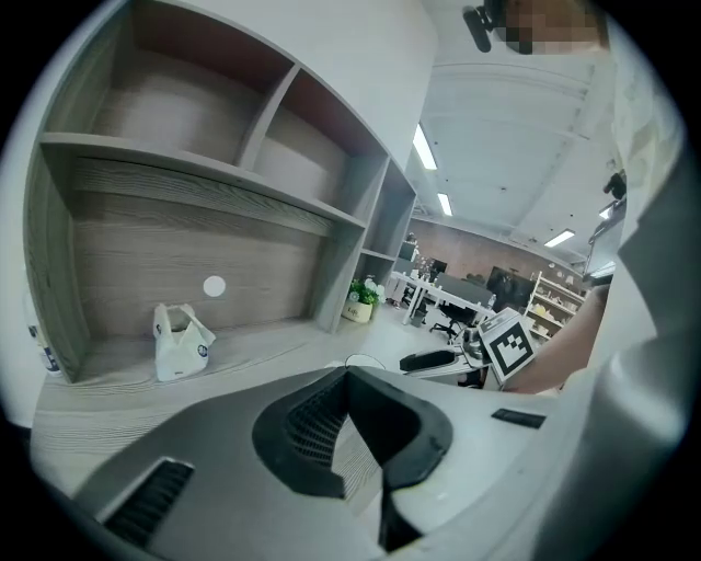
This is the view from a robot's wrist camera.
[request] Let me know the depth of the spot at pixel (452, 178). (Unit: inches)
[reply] The camera is 106 inches from the spot at pixel (452, 178).
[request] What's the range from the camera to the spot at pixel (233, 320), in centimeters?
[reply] 38 centimeters, roughly.
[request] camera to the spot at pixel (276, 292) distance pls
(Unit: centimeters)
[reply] Approximately 46 centimeters.
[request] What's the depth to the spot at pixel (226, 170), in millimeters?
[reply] About 167 millimeters from the camera.
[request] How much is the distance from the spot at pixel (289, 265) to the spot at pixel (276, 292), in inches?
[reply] About 3 inches, straight-line.
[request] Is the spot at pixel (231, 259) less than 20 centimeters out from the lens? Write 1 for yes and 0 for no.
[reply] 0
